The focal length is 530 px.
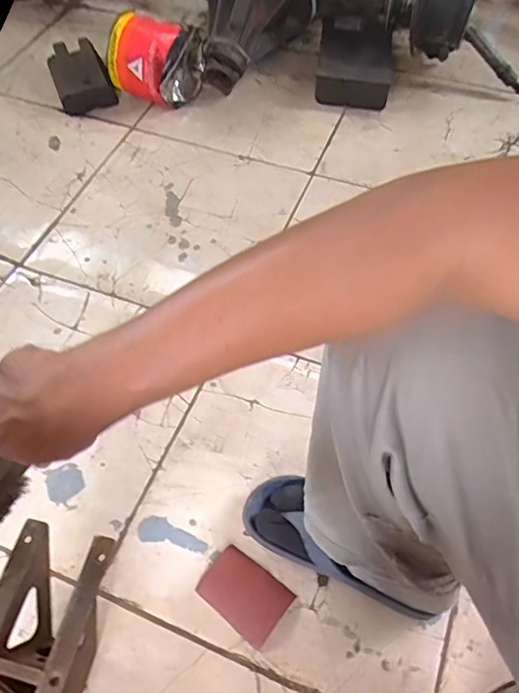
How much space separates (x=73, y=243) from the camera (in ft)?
3.062

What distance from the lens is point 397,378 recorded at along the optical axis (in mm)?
275

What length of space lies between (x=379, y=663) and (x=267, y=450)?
283 millimetres

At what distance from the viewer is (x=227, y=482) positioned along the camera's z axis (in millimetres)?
713

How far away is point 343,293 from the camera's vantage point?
25.6 centimetres

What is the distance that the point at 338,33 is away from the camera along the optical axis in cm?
109.0

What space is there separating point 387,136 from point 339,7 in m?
0.256

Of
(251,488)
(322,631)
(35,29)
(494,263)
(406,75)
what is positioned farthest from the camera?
(35,29)

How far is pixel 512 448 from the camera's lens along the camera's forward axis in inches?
10.62

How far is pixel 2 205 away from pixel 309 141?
1.939ft

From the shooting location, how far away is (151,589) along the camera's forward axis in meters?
0.643

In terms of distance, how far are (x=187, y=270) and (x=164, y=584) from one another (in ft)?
1.603

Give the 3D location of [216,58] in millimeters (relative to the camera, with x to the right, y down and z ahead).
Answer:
(-85, -570, 1052)

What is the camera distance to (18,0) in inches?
49.77

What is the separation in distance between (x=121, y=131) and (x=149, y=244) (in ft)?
0.963

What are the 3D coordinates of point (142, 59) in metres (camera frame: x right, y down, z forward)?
(-0.220, -0.539, 0.998)

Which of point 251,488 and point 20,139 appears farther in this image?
point 20,139

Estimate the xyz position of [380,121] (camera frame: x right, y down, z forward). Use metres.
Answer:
(0.239, -0.444, 1.050)

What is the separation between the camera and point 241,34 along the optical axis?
105.5cm

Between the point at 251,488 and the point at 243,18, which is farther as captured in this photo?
the point at 243,18

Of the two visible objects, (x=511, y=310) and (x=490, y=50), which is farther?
(x=490, y=50)

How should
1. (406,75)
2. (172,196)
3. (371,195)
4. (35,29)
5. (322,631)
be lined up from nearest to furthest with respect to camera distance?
(371,195) → (322,631) → (172,196) → (406,75) → (35,29)

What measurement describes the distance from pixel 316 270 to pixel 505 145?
97.5 centimetres
